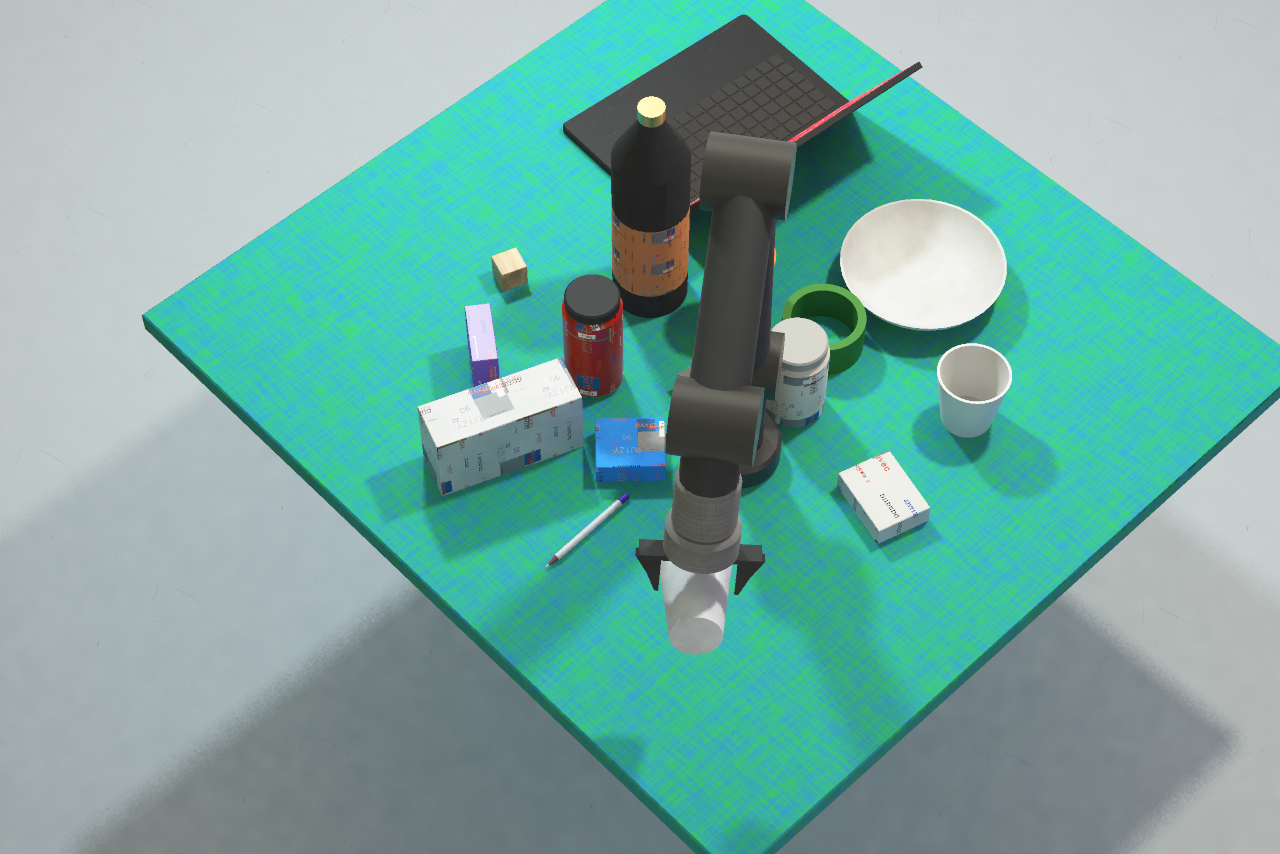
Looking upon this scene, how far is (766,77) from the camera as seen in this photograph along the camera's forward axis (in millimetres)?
3014

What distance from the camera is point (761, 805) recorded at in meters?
2.455

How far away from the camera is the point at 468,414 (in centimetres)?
261.7

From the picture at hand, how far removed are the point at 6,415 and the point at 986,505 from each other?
1.561 m

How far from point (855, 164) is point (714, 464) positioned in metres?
0.847

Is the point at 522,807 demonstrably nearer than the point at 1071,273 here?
No

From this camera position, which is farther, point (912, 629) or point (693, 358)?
point (912, 629)

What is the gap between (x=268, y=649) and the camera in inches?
129.83

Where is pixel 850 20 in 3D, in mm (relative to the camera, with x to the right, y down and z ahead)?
(346, -667, 3980)

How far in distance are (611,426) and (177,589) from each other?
0.928m

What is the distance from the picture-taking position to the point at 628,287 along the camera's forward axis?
277.8cm

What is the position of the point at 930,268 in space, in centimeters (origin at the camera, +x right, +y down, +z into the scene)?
(34.2, -18.6, 285.0)

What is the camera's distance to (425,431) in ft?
8.620

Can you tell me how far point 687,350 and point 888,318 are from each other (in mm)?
234

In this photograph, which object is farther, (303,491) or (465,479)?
(303,491)

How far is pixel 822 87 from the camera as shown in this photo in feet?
9.856

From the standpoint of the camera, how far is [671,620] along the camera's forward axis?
7.601ft
